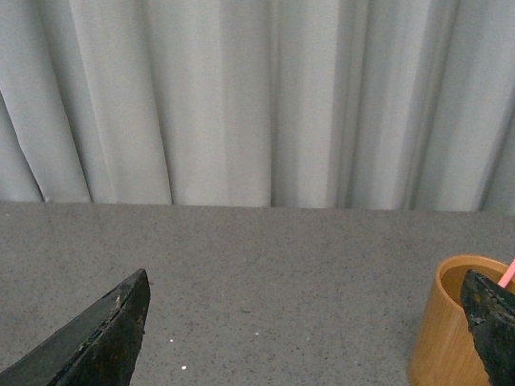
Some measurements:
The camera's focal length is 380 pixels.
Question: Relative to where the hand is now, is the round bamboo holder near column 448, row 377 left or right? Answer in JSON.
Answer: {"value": "right"}

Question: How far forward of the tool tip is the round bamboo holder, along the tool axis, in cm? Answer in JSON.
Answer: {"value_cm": 12.5}

